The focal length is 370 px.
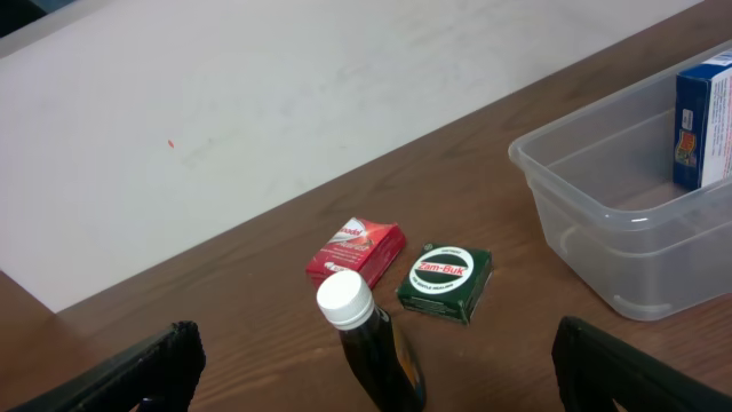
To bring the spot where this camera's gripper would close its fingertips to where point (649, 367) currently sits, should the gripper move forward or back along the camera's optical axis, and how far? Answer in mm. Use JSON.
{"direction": "back", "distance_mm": 29}

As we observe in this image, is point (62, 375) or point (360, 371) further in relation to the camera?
point (62, 375)

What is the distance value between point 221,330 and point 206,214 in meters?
0.274

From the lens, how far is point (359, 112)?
1.987 feet

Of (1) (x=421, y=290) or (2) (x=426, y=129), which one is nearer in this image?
(1) (x=421, y=290)

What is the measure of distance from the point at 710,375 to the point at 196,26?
0.640 meters

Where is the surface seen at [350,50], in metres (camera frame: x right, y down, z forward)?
(-0.027, -0.237, 0.563)

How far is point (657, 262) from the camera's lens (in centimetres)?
20.7

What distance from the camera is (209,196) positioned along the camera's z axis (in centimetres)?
62.9

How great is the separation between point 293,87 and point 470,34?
0.289 m

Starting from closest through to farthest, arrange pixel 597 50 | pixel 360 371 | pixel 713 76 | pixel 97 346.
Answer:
pixel 360 371
pixel 713 76
pixel 97 346
pixel 597 50

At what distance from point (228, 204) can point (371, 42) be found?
0.355 meters

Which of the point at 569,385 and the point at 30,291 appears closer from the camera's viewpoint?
the point at 569,385

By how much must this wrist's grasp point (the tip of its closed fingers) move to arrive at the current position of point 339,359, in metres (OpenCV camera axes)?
(-0.025, 0.099, 0.227)

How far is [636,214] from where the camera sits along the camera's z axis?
19.6 centimetres

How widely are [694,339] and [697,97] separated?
6.62 inches

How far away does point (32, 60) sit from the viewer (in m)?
0.511

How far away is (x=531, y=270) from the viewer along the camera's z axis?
0.315 m

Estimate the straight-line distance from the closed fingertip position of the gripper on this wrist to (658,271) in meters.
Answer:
0.204

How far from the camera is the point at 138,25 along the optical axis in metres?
0.510

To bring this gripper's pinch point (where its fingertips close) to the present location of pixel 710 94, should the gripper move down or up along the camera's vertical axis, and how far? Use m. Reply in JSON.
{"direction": "up", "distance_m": 0.111}

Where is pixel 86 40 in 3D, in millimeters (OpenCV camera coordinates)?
(-391, -230, 509)

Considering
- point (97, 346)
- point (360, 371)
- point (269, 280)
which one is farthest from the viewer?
point (97, 346)

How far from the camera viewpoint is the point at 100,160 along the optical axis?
0.577 meters

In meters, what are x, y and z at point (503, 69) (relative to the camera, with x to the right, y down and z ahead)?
(0.223, -0.226, 0.609)

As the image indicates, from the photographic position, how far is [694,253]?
0.207 m

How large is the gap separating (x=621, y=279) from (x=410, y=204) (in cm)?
27.4
